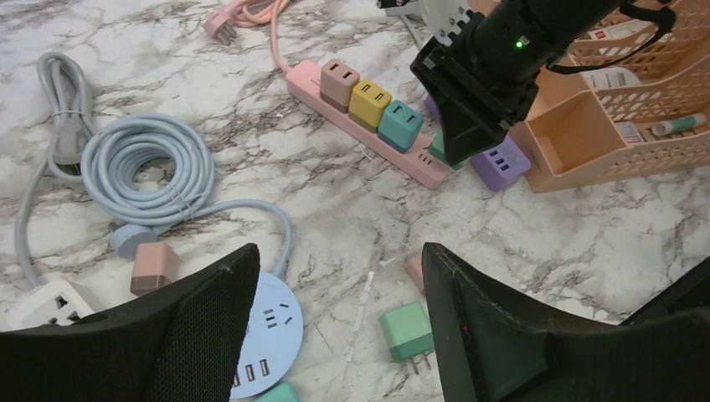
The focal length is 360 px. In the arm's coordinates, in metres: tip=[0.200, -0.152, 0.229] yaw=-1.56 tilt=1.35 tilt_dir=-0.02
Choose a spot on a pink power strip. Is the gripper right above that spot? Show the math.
Pink power strip: pixel (418, 163)
Spot straight below the gripper: (318, 329)
Error right in the image ≈ 0.105 m
Error up in the image ≈ 0.179 m
Image right, in the arm's axes = (cos(yaw), sin(yaw)) = (cos(-1.56), sin(-1.56)) = (0.011, -1.000)
Image up, in the arm's axes = (-sin(yaw), cos(yaw)) = (1.000, 0.011)
Move = error right × image right + error up × image up = 0.105 × (0.011, -1.000) + 0.179 × (1.000, 0.011) = (0.180, -0.103) m
Target = tip + move = (0.200, -0.152) + (0.180, -0.103) = (0.380, -0.255) m
Distance to move = √(0.180² + (-0.103)²) = 0.207 m
Lined up (within 0.02 m)? 0.207 ≥ 0.02, so no
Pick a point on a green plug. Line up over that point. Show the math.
Green plug: pixel (405, 324)
Spot straight below the gripper: (318, 329)
Error right in the image ≈ 0.079 m
Error up in the image ≈ 0.002 m
Image right, in the arm's axes = (cos(yaw), sin(yaw)) = (cos(-1.56), sin(-1.56)) = (0.011, -1.000)
Image up, in the arm's axes = (-sin(yaw), cos(yaw)) = (1.000, 0.011)
Move = error right × image right + error up × image up = 0.079 × (0.011, -1.000) + 0.002 × (1.000, 0.011) = (0.003, -0.079) m
Target = tip + move = (0.200, -0.152) + (0.003, -0.079) = (0.203, -0.231) m
Distance to move = √(0.003² + (-0.079)²) = 0.079 m
Already lined up (within 0.02 m)? 0.079 ≥ 0.02, so no
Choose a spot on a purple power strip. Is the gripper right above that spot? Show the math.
Purple power strip: pixel (501, 163)
Spot straight below the gripper: (318, 329)
Error right in the image ≈ 0.208 m
Error up in the image ≈ 0.186 m
Image right, in the arm's axes = (cos(yaw), sin(yaw)) = (cos(-1.56), sin(-1.56)) = (0.011, -1.000)
Image up, in the arm's axes = (-sin(yaw), cos(yaw)) = (1.000, 0.011)
Move = error right × image right + error up × image up = 0.208 × (0.011, -1.000) + 0.186 × (1.000, 0.011) = (0.188, -0.206) m
Target = tip + move = (0.200, -0.152) + (0.188, -0.206) = (0.388, -0.358) m
Distance to move = √(0.188² + (-0.206)²) = 0.279 m
Lined up (within 0.02 m)? 0.279 ≥ 0.02, so no
